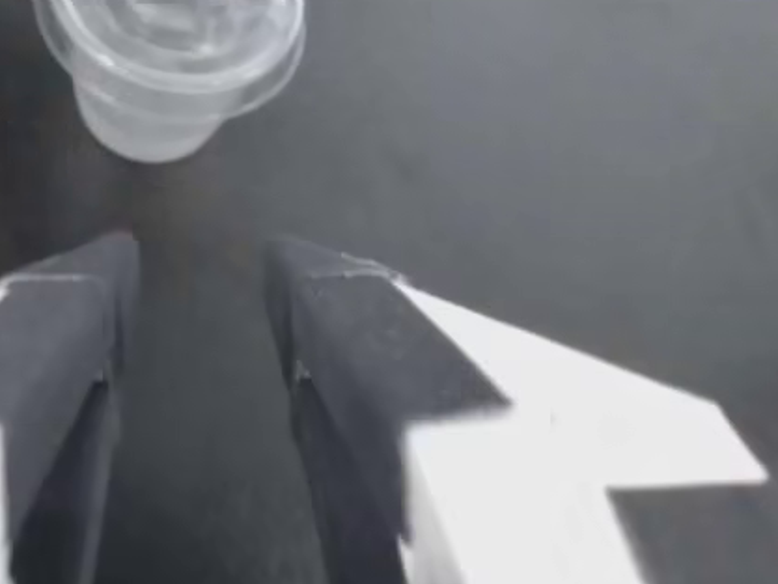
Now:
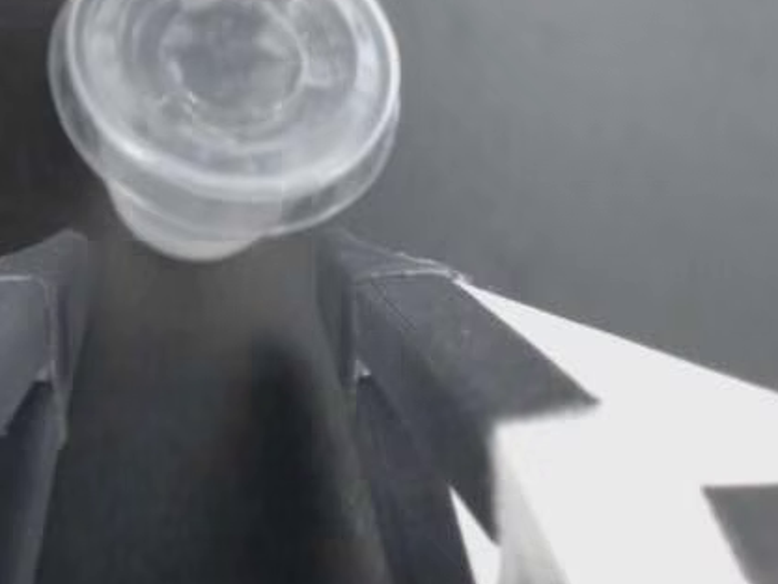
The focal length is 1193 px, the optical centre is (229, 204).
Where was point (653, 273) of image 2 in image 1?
[514, 166]
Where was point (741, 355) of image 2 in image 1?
[583, 227]
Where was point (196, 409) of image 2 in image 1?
[153, 266]
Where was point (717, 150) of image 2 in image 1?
[566, 74]
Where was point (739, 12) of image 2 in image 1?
out of view
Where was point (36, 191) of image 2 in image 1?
[23, 104]
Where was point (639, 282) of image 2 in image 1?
[502, 173]
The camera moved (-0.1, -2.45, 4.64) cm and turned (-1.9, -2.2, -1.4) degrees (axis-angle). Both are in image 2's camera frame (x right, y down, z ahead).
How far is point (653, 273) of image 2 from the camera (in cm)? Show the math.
Same point in image 1: (514, 166)
Lens distortion: small
With the camera's turn undone = (514, 166) rotated by (1.9, 2.2, 1.4) degrees = (565, 133)
Parallax in y = 133 − 273 = -140 px
Pixels from centre = 133 − 204 = -71 px
Depth = (focal length × move down − pixels from centre × move ahead) ÷ parallax = (1193 × (-2.45) − (-71) × 4.64) ÷ (-140) = (-2922.85 − (-329.44)) ÷ (-140) = -2593.41 ÷ (-140) = 18.5 cm
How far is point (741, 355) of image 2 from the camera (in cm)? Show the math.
Same point in image 1: (583, 227)
Lens distortion: small
With the camera's turn undone = (583, 227) rotated by (1.9, 2.2, 1.4) degrees = (633, 197)
Parallax in y = 197 − 355 = -158 px
Pixels from centre = 197 − 204 = -7 px
Depth = (focal length × move down − pixels from centre × move ahead) ÷ parallax = (1193 × (-2.45) − (-7) × 4.64) ÷ (-158) = (-2922.85 − (-32.48)) ÷ (-158) = -2890.37 ÷ (-158) = 18.3 cm
